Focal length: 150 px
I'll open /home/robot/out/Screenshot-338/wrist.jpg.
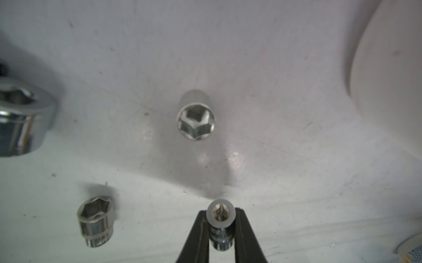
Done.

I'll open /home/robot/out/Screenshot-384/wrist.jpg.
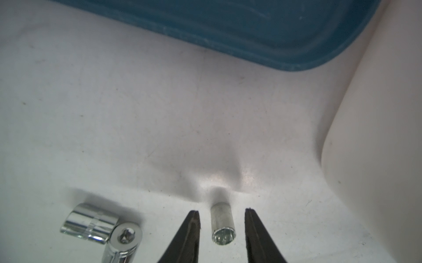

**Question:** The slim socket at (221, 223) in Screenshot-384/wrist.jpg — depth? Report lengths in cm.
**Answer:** 9.6 cm

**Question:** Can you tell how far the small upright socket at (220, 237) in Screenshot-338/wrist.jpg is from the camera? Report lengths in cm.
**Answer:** 7.9 cm

